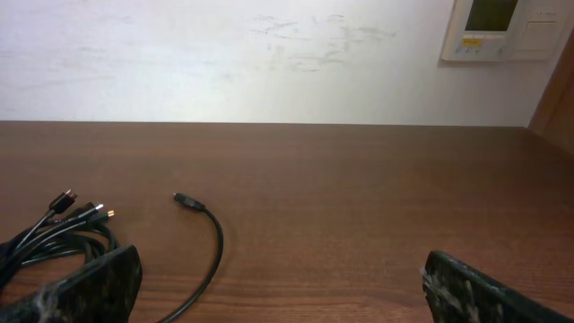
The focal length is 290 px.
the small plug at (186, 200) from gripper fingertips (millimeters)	305
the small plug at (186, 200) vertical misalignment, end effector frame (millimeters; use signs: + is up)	-130
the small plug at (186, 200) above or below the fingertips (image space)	above
